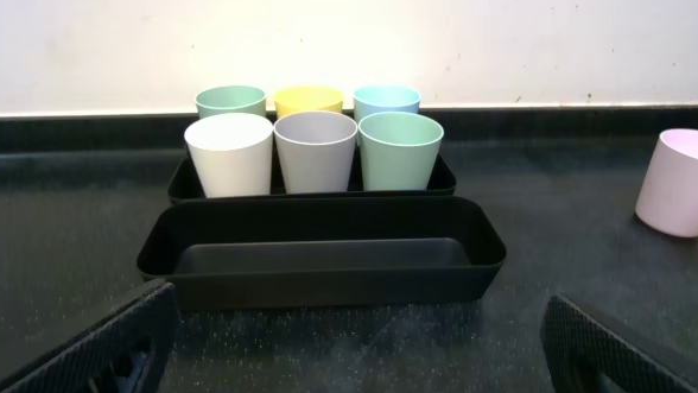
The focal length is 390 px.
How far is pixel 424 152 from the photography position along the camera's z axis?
1.064 ft

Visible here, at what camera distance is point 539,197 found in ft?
1.387

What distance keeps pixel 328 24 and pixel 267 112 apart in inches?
4.86

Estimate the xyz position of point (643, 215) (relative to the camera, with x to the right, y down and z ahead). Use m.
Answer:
(0.294, 0.019, 0.388)

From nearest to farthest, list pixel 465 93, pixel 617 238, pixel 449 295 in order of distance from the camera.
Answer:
1. pixel 449 295
2. pixel 617 238
3. pixel 465 93

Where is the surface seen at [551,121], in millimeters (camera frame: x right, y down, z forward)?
(271, -100, 519)

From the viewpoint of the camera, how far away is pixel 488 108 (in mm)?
500

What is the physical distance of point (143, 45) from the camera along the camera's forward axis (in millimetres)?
420

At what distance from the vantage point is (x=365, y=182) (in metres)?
0.361

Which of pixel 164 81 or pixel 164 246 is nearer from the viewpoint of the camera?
pixel 164 246

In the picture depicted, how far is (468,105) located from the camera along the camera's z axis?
0.504 m

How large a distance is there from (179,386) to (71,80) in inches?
15.10

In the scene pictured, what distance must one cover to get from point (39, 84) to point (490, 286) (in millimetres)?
522

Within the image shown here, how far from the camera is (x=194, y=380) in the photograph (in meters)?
0.235

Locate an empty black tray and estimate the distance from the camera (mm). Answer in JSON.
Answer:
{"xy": [321, 257], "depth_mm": 329}

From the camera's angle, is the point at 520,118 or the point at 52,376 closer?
the point at 52,376

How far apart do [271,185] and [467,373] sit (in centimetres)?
23.6

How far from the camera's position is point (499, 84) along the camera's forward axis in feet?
1.626
